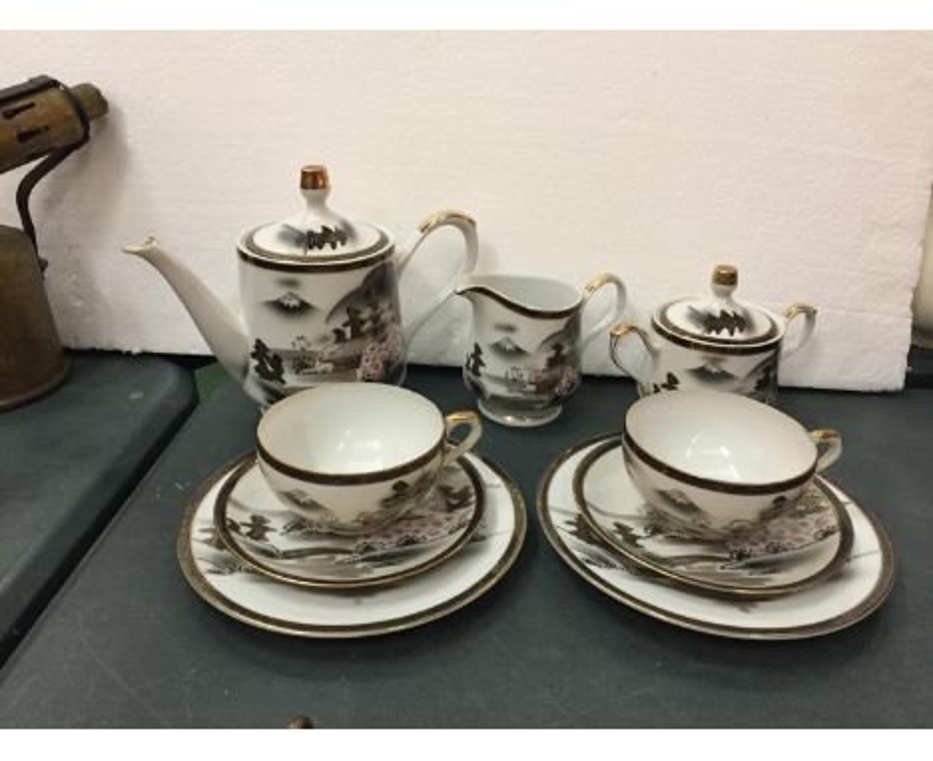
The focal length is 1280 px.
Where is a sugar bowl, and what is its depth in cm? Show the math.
Pixel: (712, 343)
Opposite edges: (611, 355), (812, 331)
Apparent span = sqrt((812 - 611)^2 + (355 - 331)^2) = 202 px
Physical span: about 12.7 cm
Depth = focal length * physical span / apparent span = 1280 * 12.7 / 202 = 80.5 cm
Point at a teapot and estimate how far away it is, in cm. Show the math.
Pixel: (311, 297)
Opposite edges: (192, 317), (471, 269)
Apparent span = sqrt((471 - 192)^2 + (317 - 269)^2) = 283 px
Physical span: about 17.8 cm
Depth = focal length * physical span / apparent span = 1280 * 17.8 / 283 = 80.5 cm
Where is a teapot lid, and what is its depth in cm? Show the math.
Pixel: (315, 230)
Opposite edges: (244, 236), (383, 232)
Apparent span = sqrt((383 - 244)^2 + (236 - 232)^2) = 139 px
Physical span: about 8.7 cm
Depth = focal length * physical span / apparent span = 1280 * 8.7 / 139 = 80.1 cm
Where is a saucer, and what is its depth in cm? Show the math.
Pixel: (702, 606)
Opposite edges: (547, 534), (882, 602)
Apparent span = sqrt((882 - 547)^2 + (602 - 534)^2) = 342 px
Physical span: about 18.1 cm
Depth = focal length * physical span / apparent span = 1280 * 18.1 / 342 = 67.7 cm
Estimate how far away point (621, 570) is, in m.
0.693
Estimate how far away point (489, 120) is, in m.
0.845
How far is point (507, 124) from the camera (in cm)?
84.5
